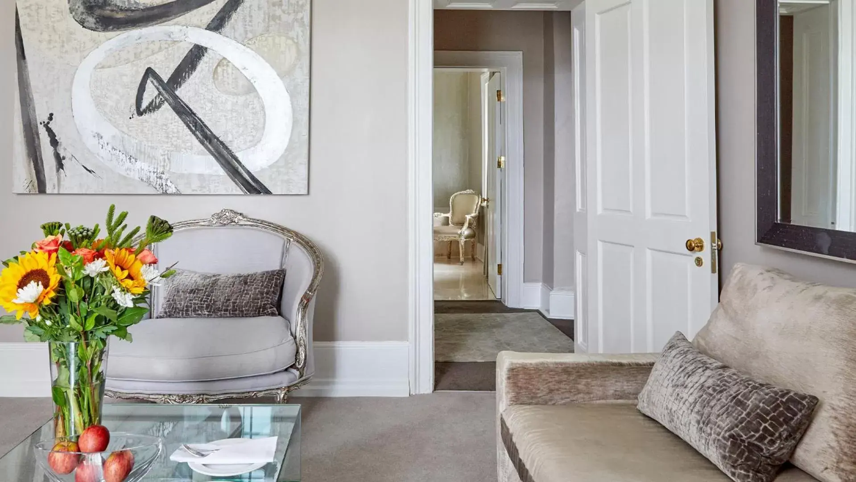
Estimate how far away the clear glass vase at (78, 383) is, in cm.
152.0
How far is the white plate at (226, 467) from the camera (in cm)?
154.0
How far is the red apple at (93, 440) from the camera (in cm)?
144.4
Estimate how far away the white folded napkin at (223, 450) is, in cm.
161.5
